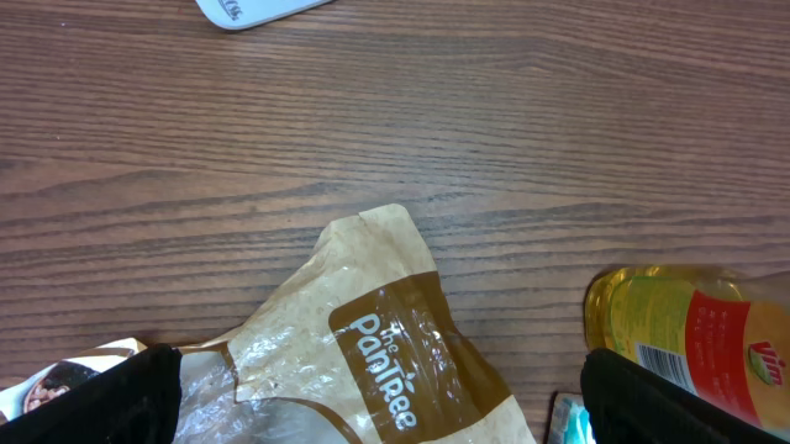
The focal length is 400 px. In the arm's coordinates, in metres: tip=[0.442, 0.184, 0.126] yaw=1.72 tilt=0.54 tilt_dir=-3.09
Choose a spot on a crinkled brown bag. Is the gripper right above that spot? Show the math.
Crinkled brown bag: at (395, 333)
Going straight down, the gripper lands at: (380, 317)
Gap right in the image ≈ 0.007 m
Gap up in the image ≈ -0.006 m
Image right, in the arm's axes = (cos(yaw), sin(yaw)) = (cos(1.72), sin(1.72)) = (-0.149, 0.989)
Image up, in the arm's axes = (-sin(yaw), cos(yaw)) = (-0.989, -0.149)
Move = gap right * image right + gap up * image up = 0.007 * (-0.149, 0.989) + (-0.006) * (-0.989, -0.149) = (0.005, 0.008) m
Goal = tip + move = (0.442, 0.184) + (0.005, 0.008) = (0.447, 0.192) m
Distance to move = sqrt(0.005^2 + 0.008^2) = 0.009 m
Lined up (within 0.02 m)? 0.009 < 0.02, so yes
